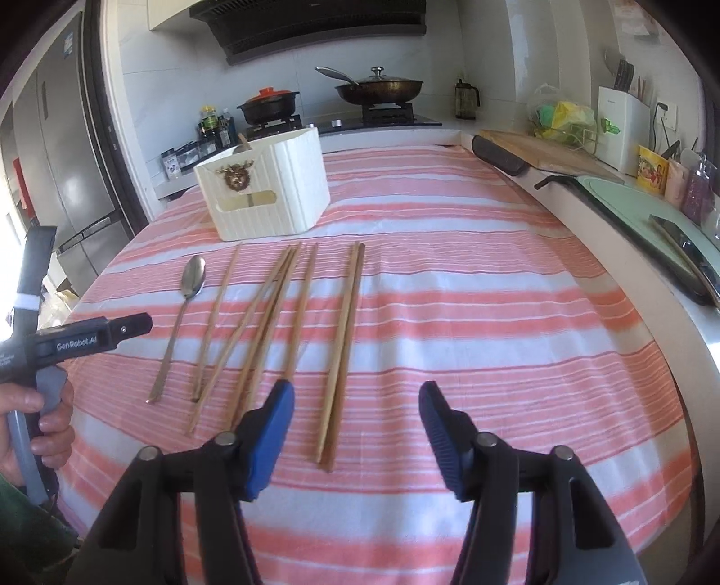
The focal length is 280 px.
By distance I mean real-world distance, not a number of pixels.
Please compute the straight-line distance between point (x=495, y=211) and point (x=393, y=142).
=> About 18.6 inches, straight-line.
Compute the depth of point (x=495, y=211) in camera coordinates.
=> 13.3 inches from the camera.
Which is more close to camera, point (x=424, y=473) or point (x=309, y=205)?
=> Looks like point (x=424, y=473).
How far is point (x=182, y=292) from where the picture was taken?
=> Point (x=182, y=292) sits about 11.3 inches away.
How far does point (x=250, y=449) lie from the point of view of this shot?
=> 2.7 inches.
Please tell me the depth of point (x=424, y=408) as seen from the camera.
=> I'd estimate 4.2 inches.
